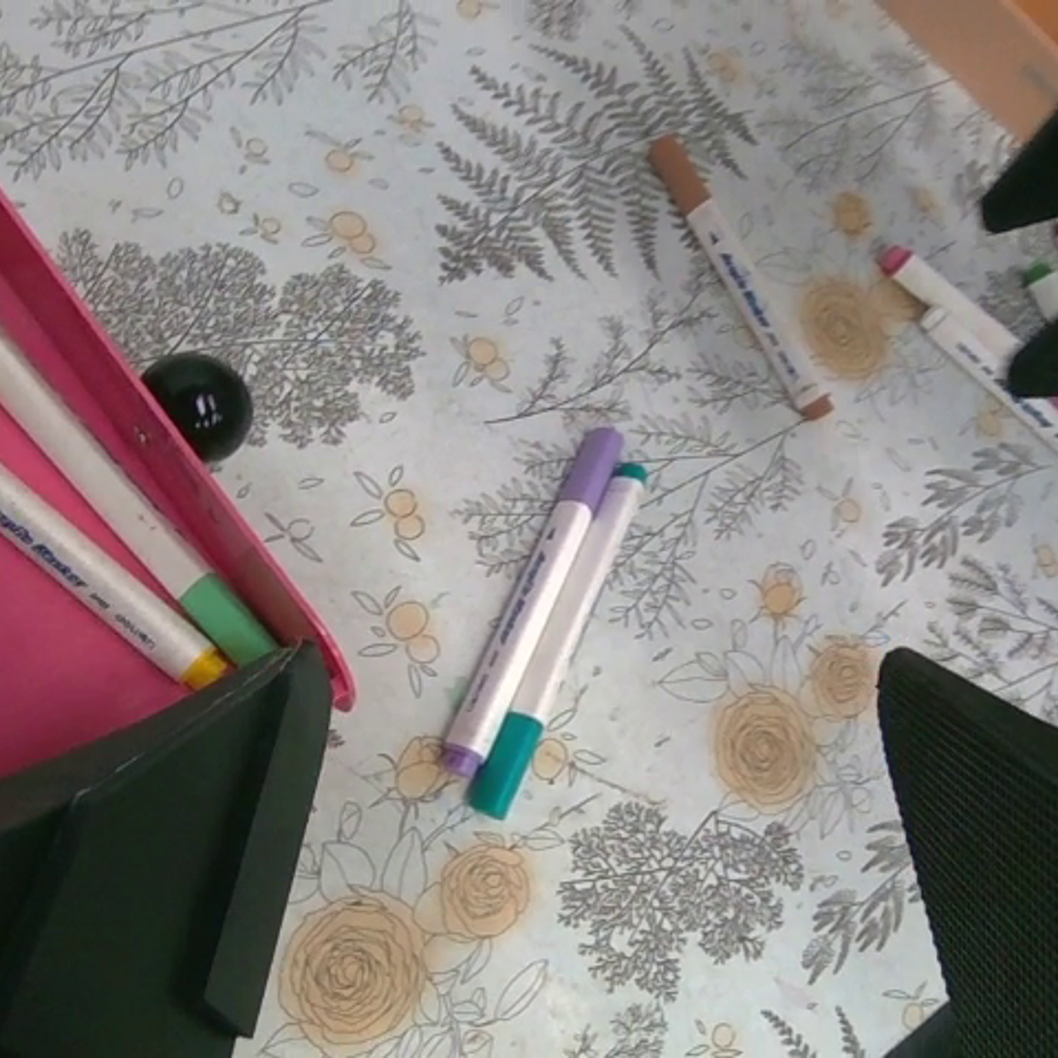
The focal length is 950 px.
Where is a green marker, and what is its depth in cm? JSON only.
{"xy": [102, 497], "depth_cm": 24.7}
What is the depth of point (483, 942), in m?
0.274
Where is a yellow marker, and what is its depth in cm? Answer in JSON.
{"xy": [5, 505], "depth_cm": 23.7}
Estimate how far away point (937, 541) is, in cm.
37.6
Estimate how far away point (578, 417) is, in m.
0.327
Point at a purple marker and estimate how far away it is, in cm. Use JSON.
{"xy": [536, 596], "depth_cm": 29.5}
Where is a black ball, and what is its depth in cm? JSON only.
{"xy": [197, 404], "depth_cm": 24.7}
